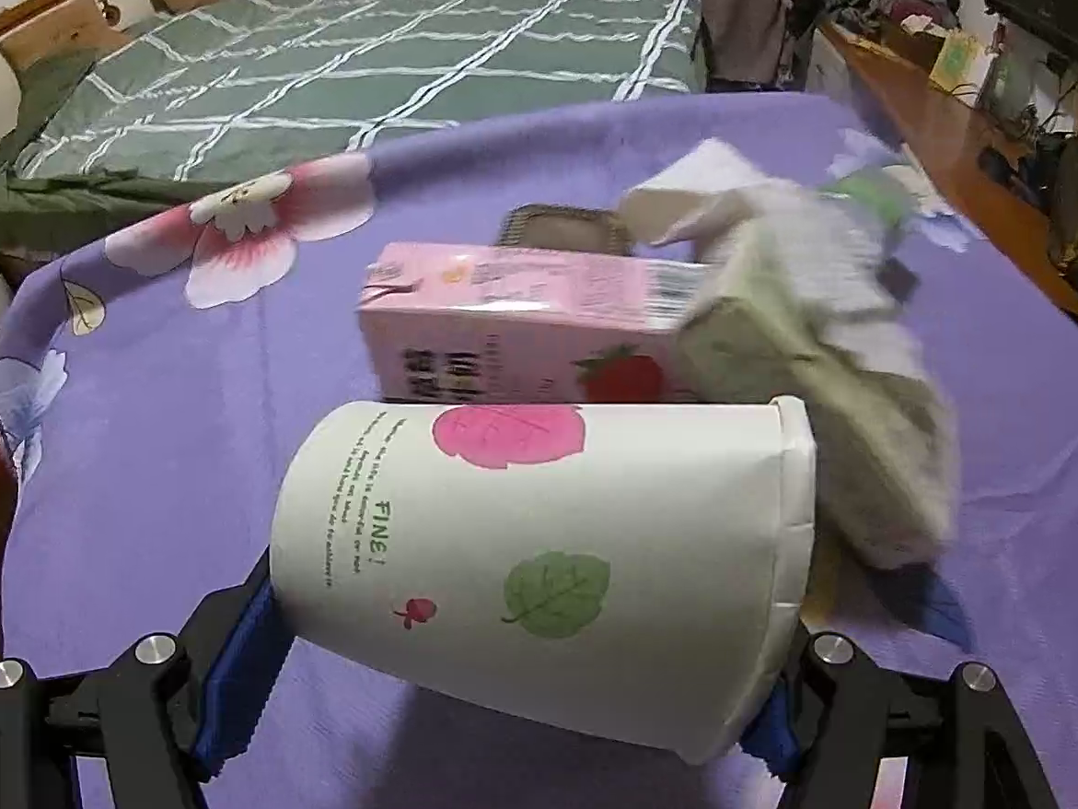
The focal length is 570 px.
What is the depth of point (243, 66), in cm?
121.1
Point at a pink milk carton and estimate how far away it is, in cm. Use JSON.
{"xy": [508, 326], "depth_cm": 18.3}
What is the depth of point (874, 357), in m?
0.14
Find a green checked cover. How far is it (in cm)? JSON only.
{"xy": [353, 42], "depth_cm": 120.7}
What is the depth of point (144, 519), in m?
0.19
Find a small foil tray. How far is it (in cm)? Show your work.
Location: (563, 226)
Edge pixels: (503, 223), (629, 233)
Size in pixels = √((629 − 503)² + (233 − 223)²) = 126 px
True size ≈ 5.7 cm
Distance = focal length × true size / size in pixels = 570 × 5.7 / 126 = 25.8 cm
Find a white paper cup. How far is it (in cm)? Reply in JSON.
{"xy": [545, 549], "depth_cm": 7.2}
